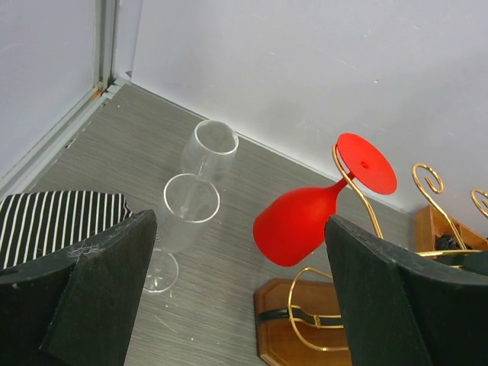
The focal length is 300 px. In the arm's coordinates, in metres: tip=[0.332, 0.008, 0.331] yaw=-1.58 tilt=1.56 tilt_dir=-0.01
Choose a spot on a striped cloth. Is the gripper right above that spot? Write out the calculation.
Striped cloth: at (41, 223)
Going straight down, the gripper lands at: (147, 339)
Error right in the image ≈ -0.164 m
Error up in the image ≈ 0.117 m
Image right, in the arm's axes = (cos(yaw), sin(yaw)) = (cos(-1.58), sin(-1.58)) = (-0.009, -1.000)
Image up, in the arm's axes = (-sin(yaw), cos(yaw)) = (1.000, -0.009)
Move = error right * image right + error up * image up = -0.164 * (-0.009, -1.000) + 0.117 * (1.000, -0.009) = (0.118, 0.163) m
Goal = tip + move = (0.332, 0.008) + (0.118, 0.163) = (0.450, 0.171) m
Length of the move = sqrt(0.118^2 + 0.163^2) = 0.201 m
Lined up (within 0.02 m)? 0.201 >= 0.02, so no
